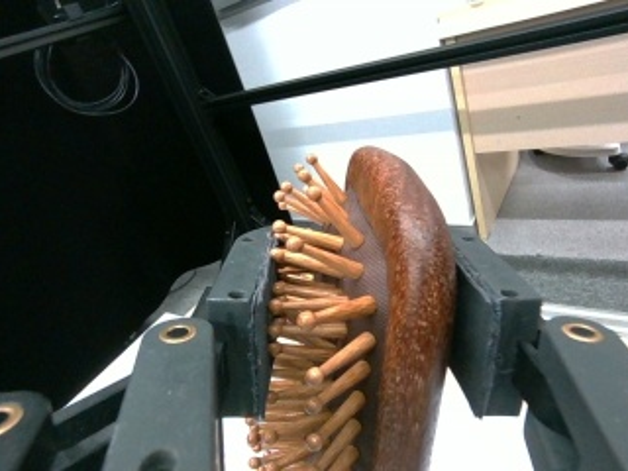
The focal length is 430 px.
camera proximity pixel (562, 50) vs pixel (165, 297) ... Pixel (562, 50).
proximity winner pixel (564, 338) vs pixel (69, 297) ... Pixel (564, 338).
depth reading for pixel (521, 75) ... 3.7 ft.
pixel (258, 134) camera range ... 4.5 ft.
camera-to-pixel (271, 142) distance ... 5.5 ft.
